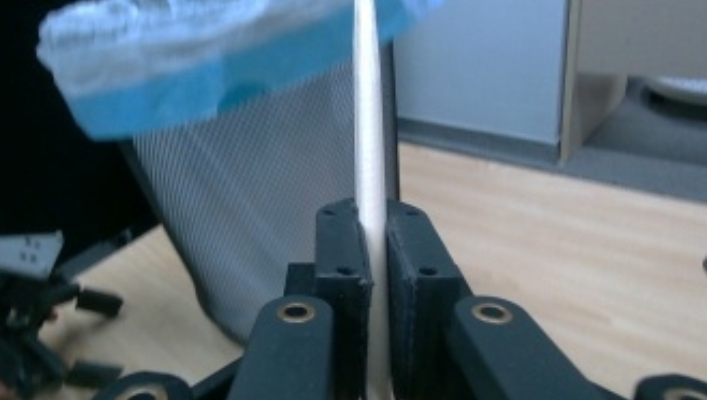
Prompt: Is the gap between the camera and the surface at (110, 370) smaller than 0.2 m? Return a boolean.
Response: false

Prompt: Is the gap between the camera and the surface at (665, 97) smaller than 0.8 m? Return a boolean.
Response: false

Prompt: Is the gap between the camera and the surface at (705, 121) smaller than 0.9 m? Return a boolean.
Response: false

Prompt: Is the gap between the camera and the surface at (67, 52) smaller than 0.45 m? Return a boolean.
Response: true

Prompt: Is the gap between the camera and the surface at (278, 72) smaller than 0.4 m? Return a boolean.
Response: true

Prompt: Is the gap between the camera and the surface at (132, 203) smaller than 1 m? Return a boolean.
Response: false

